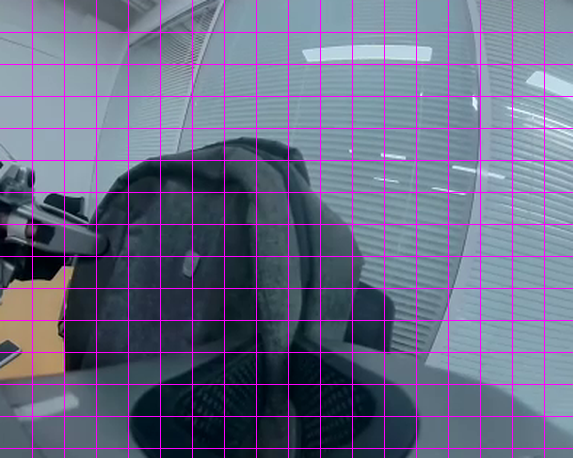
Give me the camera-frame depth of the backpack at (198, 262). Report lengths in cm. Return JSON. {"answer_cm": 15.0}
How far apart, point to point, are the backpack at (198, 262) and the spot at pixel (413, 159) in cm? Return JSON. {"answer_cm": 57.7}
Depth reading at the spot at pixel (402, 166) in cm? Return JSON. {"answer_cm": 53.1}
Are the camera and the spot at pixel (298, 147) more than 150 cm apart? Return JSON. {"answer": false}
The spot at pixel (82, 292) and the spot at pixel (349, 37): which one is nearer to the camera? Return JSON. {"answer": "spot at pixel (82, 292)"}
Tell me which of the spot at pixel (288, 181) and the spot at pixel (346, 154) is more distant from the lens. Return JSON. {"answer": "spot at pixel (346, 154)"}
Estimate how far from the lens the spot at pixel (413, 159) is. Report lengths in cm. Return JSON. {"answer_cm": 51.6}
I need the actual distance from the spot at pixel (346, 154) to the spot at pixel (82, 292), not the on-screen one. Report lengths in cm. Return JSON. {"answer_cm": 63.3}
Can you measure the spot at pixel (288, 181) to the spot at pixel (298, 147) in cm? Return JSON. {"answer_cm": 57.7}
